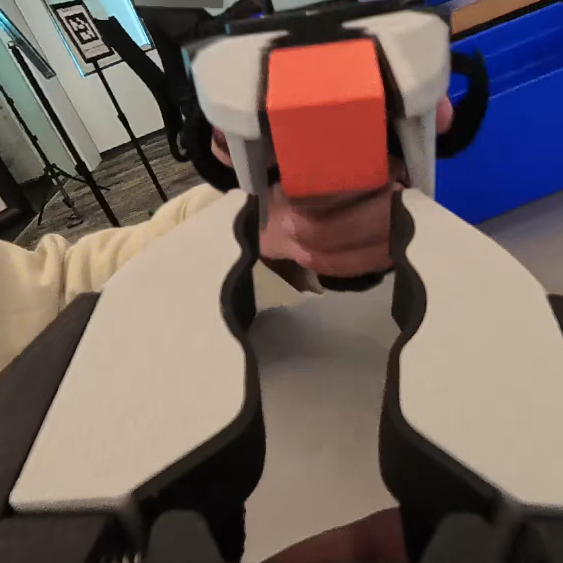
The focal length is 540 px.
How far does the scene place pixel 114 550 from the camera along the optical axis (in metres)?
0.067

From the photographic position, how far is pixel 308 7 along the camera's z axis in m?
0.240

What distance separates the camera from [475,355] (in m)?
0.080

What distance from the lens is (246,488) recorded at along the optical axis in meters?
0.079

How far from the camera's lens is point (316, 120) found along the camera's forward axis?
115 mm

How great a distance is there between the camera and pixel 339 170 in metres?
0.124

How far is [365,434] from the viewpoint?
0.303m
